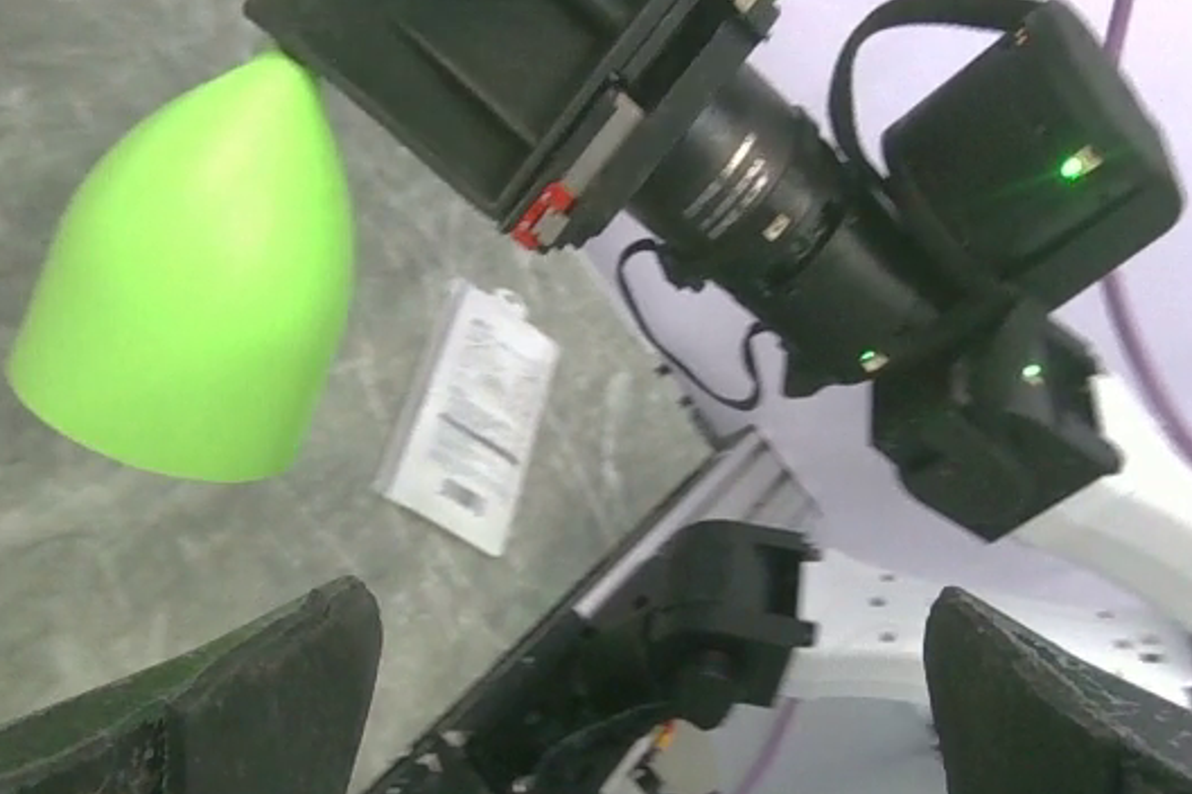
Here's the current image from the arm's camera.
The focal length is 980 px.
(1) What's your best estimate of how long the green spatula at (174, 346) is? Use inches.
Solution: Approximately 4.6 in.
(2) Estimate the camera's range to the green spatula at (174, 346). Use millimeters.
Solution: I'd estimate 252 mm.
